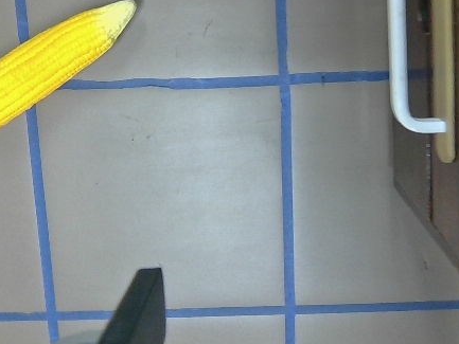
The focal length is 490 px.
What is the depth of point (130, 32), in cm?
46.5
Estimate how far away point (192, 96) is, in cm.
47.4
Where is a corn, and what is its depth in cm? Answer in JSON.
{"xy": [41, 64], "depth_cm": 42.2}
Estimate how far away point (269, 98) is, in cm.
47.4
